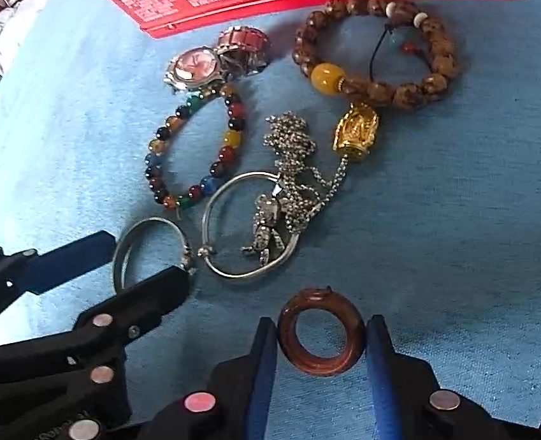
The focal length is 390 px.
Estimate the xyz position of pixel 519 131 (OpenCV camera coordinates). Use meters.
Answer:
(0.087, -0.032, 0.116)

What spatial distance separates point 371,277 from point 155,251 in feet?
0.326

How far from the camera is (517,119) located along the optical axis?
11.7cm

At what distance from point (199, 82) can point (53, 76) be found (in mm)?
208

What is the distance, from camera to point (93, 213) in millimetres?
206

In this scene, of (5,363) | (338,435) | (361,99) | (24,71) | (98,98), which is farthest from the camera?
(24,71)

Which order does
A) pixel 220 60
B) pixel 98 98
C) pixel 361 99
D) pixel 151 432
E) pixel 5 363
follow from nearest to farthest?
pixel 151 432 → pixel 5 363 → pixel 361 99 → pixel 220 60 → pixel 98 98

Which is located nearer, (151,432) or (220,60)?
(151,432)

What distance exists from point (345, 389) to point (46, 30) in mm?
475

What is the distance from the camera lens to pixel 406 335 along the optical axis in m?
0.116

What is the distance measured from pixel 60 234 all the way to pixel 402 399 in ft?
0.706

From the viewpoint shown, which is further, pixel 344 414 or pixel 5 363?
pixel 344 414

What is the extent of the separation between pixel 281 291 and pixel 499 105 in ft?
0.348

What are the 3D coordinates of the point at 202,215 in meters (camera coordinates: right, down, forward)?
(-0.029, -0.002, 0.168)

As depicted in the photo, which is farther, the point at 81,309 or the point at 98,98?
the point at 98,98

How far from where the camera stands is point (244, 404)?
77 millimetres

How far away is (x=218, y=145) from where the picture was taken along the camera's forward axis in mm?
176

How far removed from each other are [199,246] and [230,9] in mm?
128

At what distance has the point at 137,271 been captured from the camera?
6.99 inches

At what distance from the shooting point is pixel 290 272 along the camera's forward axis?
14.1 centimetres

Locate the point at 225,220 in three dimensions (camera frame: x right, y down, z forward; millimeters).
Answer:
(-18, 0, 161)

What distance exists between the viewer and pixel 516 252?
107 millimetres

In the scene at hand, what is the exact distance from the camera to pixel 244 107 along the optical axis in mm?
175
